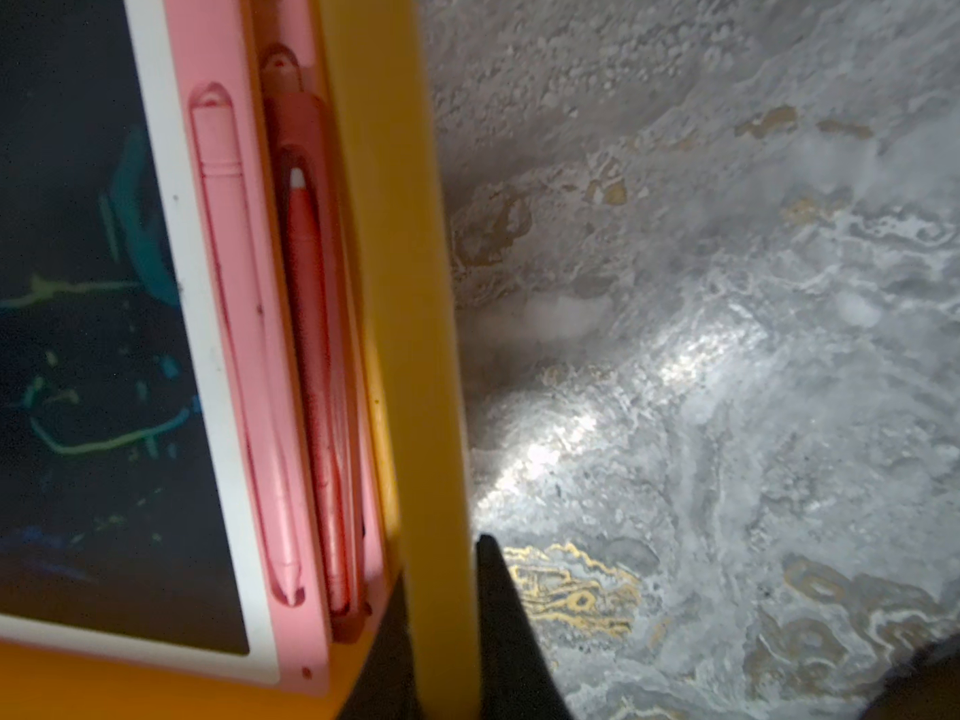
1. Along the gripper's pointing direction, how far is the fingertip plane from the tablet? A rough figure will do. Spell it out.
Three centimetres
2. I'm trying to aim at the tablet — tell me the sideways and up/down shift. A rough figure will do. Spell it out.
Eleven centimetres left; zero centimetres up
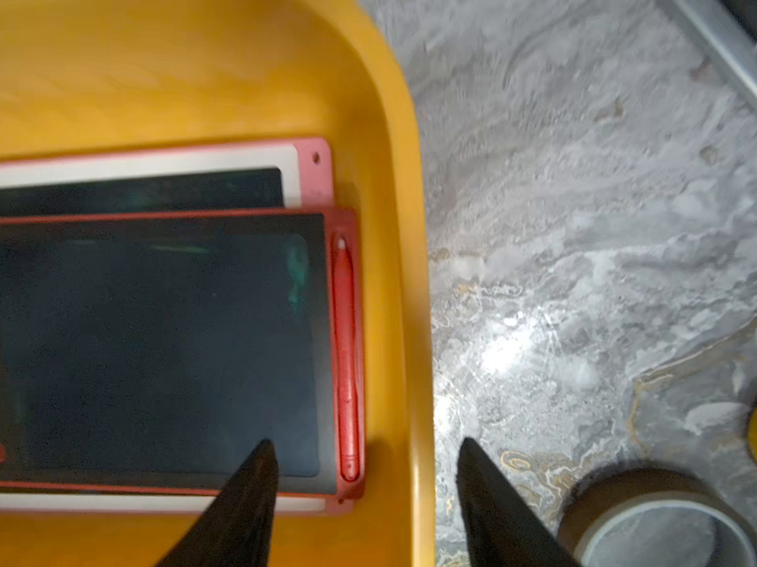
3. Along the gripper's pointing direction, how far is the fingertip plane from the red stylus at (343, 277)? A rough figure will do. Spell it out.
Eight centimetres
4. I'm trying to aim at the red stylus — tell me the sideways and up/down shift. A rough figure will do. Spell it out.
One centimetre left; two centimetres up
